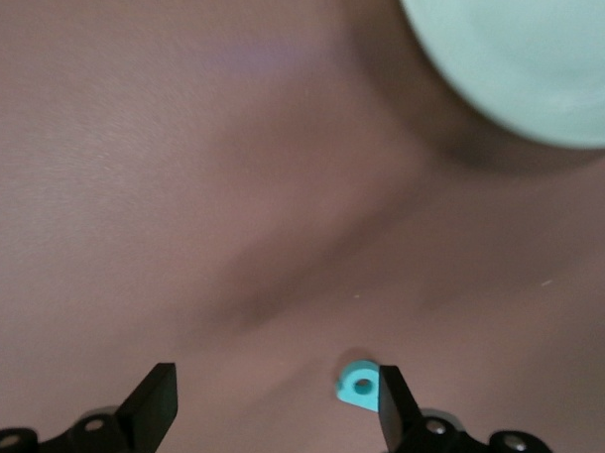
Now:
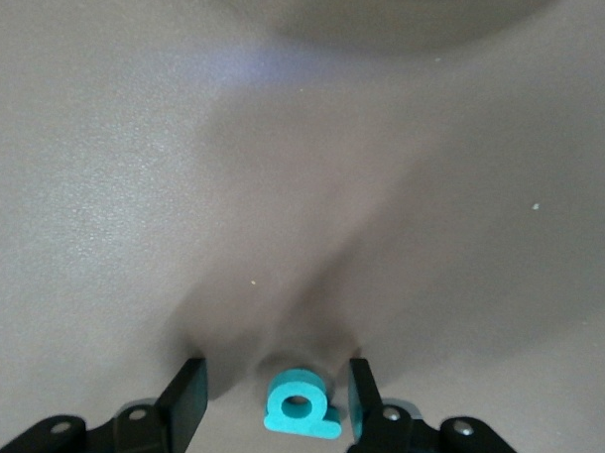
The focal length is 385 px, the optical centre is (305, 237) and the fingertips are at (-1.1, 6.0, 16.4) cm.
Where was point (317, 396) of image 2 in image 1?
[378, 380]
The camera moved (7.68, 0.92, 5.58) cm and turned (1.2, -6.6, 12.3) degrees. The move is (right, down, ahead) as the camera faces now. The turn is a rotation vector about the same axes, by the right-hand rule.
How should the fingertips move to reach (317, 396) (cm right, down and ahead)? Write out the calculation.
In image 1: (378, 380)
Lens distortion: small
Without the rotation = (378, 380) rotated by (-1.2, 6.6, -12.3) degrees = (457, 370)
Parallax in x = 457 - 317 = 140 px
Pixels from centre = 457 - 305 = 152 px
Depth = (focal length × move right - pixels from centre × move ahead) / parallax = (385 × 7.68 - 152 × 5.58) / 140 = (2956.8 - 848.16) / 140 = 2108.64 / 140 = 15.1 cm
Right of the camera = (x - centre x) × depth / focal length = (317 - 305) × 15.1 / 385 = 0.5 cm
Down from the camera = (y - centre y) × depth / focal length = (396 - 237) × 15.1 / 385 = 6.2 cm
Offset = (right, down, depth) - fingertips = (0.5, 6.2, 15.1) - (-1.1, 6.0, 16.4) = (1.6, 0.2, -1.3) cm
Between the fingers? yes
